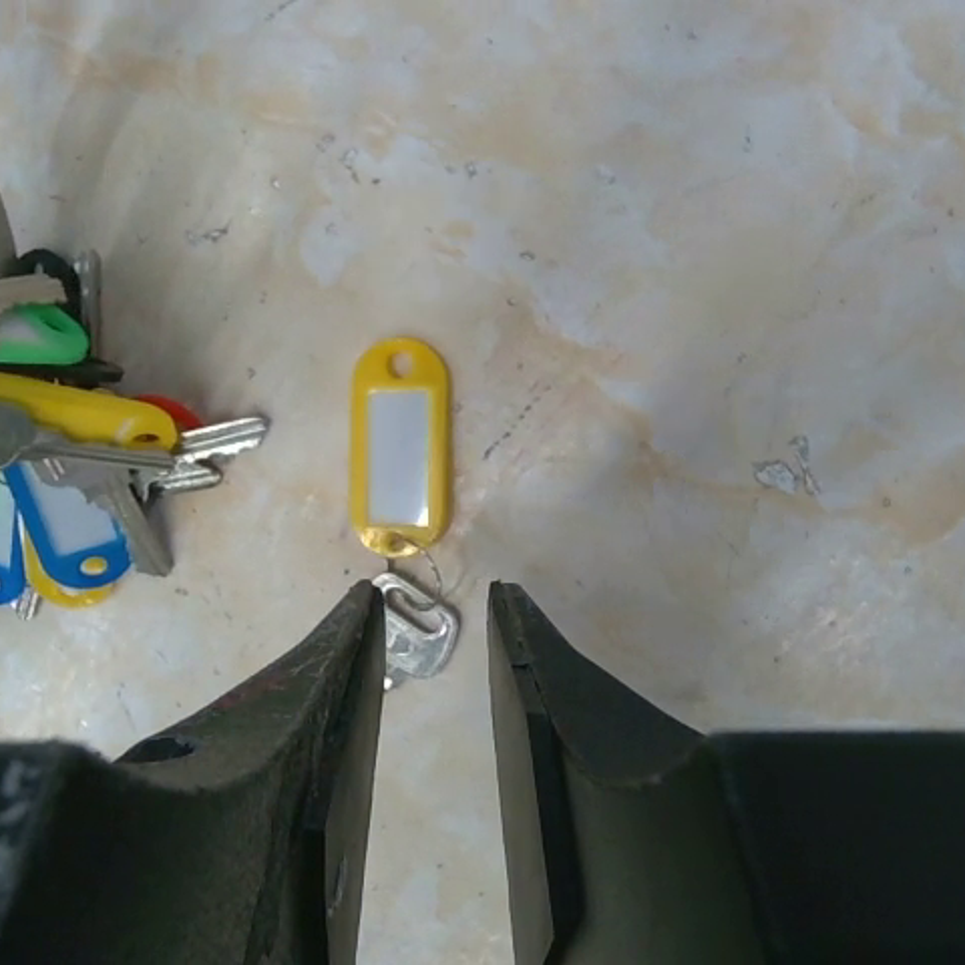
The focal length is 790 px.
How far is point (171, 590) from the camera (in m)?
0.204
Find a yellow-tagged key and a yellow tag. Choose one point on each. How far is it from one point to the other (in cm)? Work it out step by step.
Yellow-tagged key: pixel (87, 417), depth ≈ 16.5 cm
Yellow tag: pixel (401, 453), depth ≈ 17.7 cm
Offset across the image ≈ 6.5 cm
Depth offset = 17.7 - 16.5 = 1.2 cm
Straight-line distance = sqrt(offset across the image^2 + depth offset^2) = sqrt(6.5^2 + 1.2^2) = 6.6 cm
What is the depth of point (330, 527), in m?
0.187
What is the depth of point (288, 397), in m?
0.186
